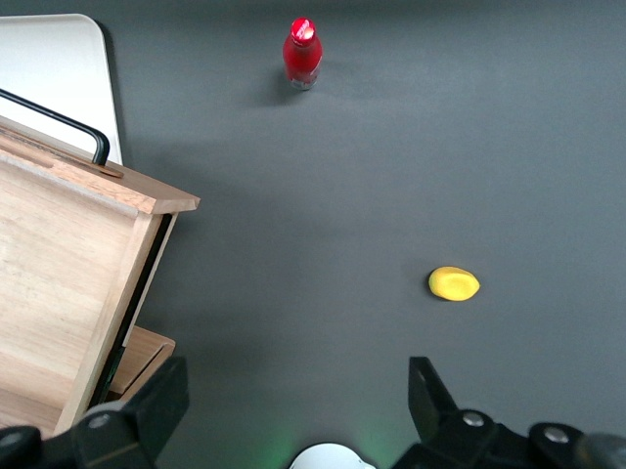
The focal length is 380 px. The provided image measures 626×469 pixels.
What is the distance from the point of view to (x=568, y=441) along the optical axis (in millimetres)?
90

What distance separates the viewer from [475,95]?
2.054ft

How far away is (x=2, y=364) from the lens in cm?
43.3

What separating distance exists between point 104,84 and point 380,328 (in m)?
0.62

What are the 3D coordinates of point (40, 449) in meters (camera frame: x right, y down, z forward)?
(-0.071, 0.055, 0.096)

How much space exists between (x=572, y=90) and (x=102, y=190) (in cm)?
72.3

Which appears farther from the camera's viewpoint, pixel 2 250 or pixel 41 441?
pixel 2 250

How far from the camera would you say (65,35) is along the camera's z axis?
57.8 centimetres

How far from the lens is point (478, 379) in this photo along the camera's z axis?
0.71 m

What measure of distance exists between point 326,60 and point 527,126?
1.181 feet

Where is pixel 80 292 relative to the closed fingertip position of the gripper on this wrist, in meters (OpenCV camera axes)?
(-0.263, 0.013, 0.276)

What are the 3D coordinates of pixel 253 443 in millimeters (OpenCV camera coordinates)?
(-120, 393, 705)

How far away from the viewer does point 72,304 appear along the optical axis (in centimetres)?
43.2

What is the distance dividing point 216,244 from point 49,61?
384mm

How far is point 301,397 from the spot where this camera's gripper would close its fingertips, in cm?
59.5

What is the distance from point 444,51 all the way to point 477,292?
1.378ft

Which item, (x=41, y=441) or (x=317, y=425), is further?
(x=317, y=425)

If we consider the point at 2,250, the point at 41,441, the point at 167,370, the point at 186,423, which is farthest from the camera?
the point at 186,423

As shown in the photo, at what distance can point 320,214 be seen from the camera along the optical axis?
644mm

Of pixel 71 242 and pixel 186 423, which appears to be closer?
pixel 71 242

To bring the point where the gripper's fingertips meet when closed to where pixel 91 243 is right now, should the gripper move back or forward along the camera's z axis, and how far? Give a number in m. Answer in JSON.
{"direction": "forward", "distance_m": 0.270}

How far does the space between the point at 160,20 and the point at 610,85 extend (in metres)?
0.75

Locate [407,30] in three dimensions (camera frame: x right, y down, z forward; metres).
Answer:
(0.145, -0.330, 0.604)

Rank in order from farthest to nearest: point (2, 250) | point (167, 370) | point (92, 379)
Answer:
point (2, 250) > point (92, 379) > point (167, 370)

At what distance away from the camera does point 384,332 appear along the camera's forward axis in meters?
0.68

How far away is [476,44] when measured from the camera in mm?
613

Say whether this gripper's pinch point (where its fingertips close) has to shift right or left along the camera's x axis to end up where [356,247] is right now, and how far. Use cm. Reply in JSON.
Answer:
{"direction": "right", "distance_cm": 7.7}
